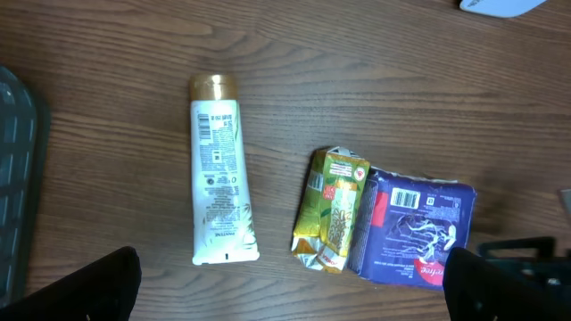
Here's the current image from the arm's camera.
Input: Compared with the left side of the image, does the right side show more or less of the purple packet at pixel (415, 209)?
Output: more
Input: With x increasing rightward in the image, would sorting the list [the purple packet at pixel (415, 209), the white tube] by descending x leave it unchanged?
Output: yes
